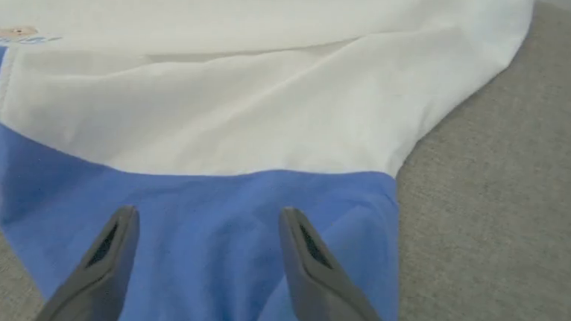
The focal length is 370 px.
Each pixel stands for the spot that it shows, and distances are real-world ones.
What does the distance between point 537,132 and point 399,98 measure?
6.9 centimetres

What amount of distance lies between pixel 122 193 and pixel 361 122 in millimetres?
118

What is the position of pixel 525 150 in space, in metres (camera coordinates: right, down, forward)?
(0.112, -0.005, 0.198)

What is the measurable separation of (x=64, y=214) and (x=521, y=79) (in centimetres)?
24.6

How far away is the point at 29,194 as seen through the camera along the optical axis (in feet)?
0.466

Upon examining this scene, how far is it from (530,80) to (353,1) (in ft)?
0.342

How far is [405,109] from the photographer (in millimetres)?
194

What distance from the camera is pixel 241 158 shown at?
0.574ft

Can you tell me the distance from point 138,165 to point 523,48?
0.228 m

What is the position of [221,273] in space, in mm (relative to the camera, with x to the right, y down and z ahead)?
(-25, 44, 141)

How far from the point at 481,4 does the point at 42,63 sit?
23.4 centimetres

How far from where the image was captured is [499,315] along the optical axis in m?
0.155

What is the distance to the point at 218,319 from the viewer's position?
5.22 inches

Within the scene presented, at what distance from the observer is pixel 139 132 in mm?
166

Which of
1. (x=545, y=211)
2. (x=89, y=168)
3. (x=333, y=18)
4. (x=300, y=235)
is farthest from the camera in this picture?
(x=333, y=18)

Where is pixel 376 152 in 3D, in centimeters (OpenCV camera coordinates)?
(4.0, -0.3, 17.8)

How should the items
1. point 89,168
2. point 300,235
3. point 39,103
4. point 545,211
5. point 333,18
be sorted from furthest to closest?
point 333,18 → point 545,211 → point 89,168 → point 39,103 → point 300,235

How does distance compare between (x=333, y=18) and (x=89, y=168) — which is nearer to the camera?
(x=89, y=168)

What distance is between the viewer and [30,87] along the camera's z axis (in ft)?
0.438

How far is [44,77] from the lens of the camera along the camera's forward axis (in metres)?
0.138

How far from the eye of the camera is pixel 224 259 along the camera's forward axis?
144 millimetres

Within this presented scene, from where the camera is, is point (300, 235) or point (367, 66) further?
point (367, 66)

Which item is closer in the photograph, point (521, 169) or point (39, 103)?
point (39, 103)
